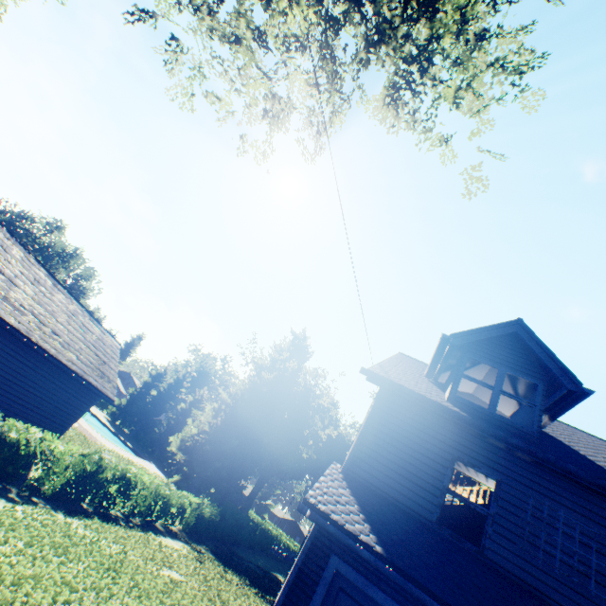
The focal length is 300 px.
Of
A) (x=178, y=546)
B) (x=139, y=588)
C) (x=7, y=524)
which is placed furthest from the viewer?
(x=178, y=546)

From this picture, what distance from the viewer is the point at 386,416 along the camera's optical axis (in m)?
7.73

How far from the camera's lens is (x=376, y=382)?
8180 millimetres

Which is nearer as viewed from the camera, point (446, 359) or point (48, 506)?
point (446, 359)

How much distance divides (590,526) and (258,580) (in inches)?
882

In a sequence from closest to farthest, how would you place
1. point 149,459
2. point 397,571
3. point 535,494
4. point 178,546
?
1. point 397,571
2. point 535,494
3. point 178,546
4. point 149,459

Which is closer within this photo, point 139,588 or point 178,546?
point 139,588

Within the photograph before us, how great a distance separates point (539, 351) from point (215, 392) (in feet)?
241

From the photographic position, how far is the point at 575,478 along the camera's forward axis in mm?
6352

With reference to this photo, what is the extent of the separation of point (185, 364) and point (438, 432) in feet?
231

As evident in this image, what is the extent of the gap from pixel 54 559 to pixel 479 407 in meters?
10.8

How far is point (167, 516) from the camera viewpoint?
17.3m

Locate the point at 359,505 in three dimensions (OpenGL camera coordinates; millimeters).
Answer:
(1119, -4016, -6020)

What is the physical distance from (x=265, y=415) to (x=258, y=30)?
37.0m

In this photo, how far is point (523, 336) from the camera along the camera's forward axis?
8484mm

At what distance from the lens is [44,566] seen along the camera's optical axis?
6.48 m

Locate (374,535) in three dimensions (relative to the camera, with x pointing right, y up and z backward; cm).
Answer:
(127, -412, -538)

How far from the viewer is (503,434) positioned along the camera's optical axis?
679 cm

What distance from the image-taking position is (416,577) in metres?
4.83

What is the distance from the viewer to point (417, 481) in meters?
6.73

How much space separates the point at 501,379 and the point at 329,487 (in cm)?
554

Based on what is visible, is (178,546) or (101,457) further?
(178,546)

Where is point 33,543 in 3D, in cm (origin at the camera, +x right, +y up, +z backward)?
(-610, -546, -686)
